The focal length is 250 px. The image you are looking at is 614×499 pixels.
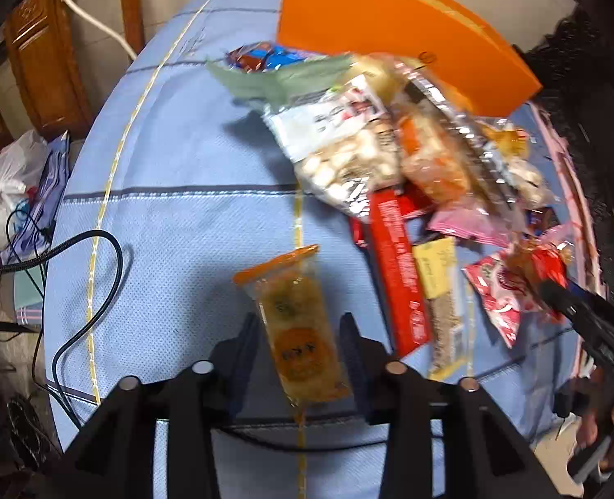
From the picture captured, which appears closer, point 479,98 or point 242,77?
point 242,77

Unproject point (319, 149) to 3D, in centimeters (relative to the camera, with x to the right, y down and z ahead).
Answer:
(0.7, -5.4, 13.0)

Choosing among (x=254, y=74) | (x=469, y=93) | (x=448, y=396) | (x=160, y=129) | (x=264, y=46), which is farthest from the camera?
(x=469, y=93)

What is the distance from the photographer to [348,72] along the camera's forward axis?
0.174 meters

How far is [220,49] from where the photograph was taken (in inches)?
8.33

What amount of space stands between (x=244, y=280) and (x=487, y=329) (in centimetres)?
22.4

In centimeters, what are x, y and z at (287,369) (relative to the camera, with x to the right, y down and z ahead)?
(-0.9, 6.0, 11.7)

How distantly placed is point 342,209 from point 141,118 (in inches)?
7.94

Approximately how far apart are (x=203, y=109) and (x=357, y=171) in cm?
15.3

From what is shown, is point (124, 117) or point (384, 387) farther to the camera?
point (124, 117)

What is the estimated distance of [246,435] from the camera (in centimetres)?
13.6

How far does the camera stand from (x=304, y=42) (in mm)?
220

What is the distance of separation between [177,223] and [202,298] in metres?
0.056

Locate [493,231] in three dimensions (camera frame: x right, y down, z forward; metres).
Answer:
(0.153, -0.016, 0.165)

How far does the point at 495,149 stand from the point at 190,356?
253 mm

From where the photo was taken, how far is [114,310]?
0.139 m

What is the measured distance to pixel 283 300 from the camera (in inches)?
5.03

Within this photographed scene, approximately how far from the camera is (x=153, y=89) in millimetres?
184

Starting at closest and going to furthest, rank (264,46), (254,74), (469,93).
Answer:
1. (254,74)
2. (264,46)
3. (469,93)

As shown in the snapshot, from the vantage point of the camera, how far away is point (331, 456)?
14.2 centimetres

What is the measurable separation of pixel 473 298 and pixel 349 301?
0.126m

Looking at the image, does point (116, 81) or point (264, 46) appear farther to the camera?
point (116, 81)

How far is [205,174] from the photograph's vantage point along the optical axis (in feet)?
0.572
